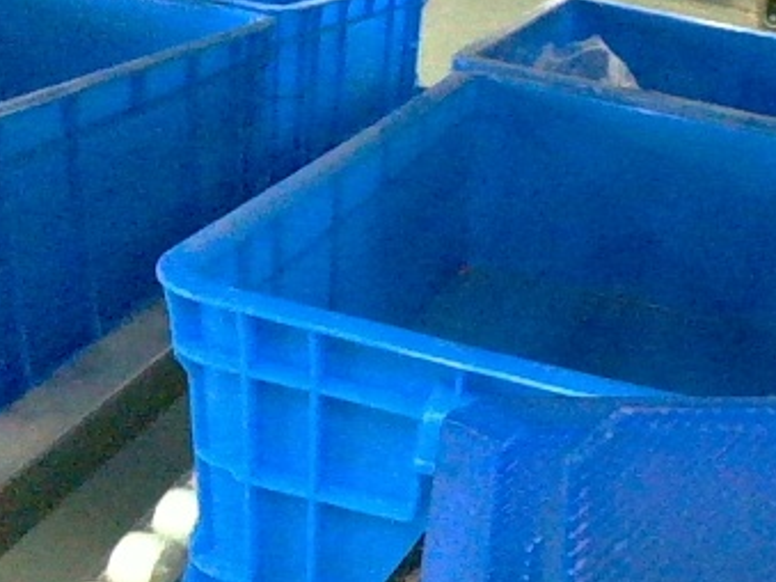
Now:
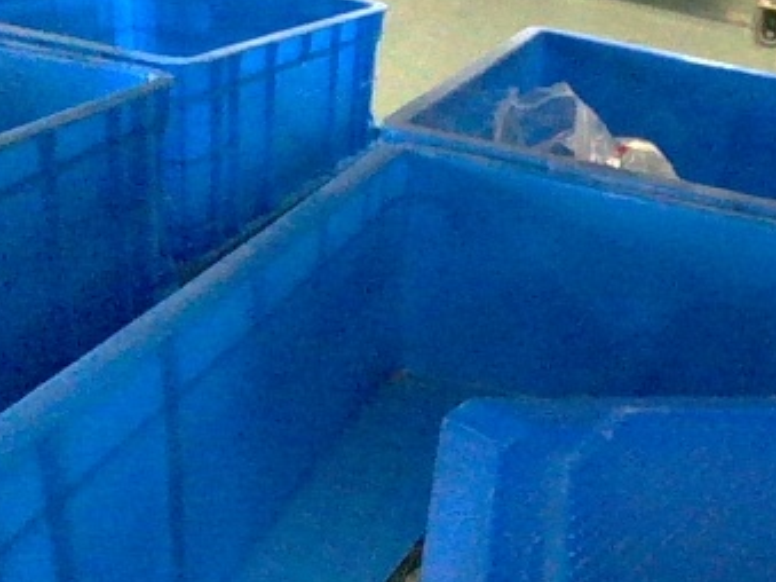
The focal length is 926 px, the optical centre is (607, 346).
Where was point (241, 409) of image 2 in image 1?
[370, 251]
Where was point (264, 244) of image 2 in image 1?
[386, 125]
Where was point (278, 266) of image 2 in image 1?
[396, 144]
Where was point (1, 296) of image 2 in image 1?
[156, 184]
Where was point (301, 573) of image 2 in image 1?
hidden
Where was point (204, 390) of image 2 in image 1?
[351, 226]
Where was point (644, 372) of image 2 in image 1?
[672, 264]
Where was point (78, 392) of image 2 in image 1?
[289, 196]
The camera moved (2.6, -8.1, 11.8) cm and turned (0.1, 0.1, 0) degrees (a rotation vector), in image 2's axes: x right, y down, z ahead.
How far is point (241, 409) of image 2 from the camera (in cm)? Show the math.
Same point in image 1: (370, 251)
Lens distortion: small
With the camera's turn undone = (370, 251) rotated by (-0.1, -0.1, 0) degrees = (368, 253)
Disparity in y = 253 - 409 = -156 px
Pixels from centre = 253 - 346 = -93 px
Depth = (focal length × move down - pixels from centre × move ahead) / disparity = (926 × (-8.1) - (-93) × 11.8) / (-156) = (-7500.6 - (-1097.4)) / (-156) = -6403.2 / (-156) = 41.0 cm
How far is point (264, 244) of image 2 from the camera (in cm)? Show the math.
Same point in image 1: (386, 125)
Lens distortion: small
With the camera's turn undone = (386, 125) rotated by (-0.1, -0.1, 0) degrees = (384, 127)
Disparity in x = 384 - 264 = 120 px
Pixels from centre = 384 - 607 = -223 px
Depth = (focal length × move right - pixels from centre × move ahead) / disparity = (926 × 2.6 - (-223) × 11.8) / 120 = (2407.6 - (-2631.4)) / 120 = 5039 / 120 = 42.0 cm
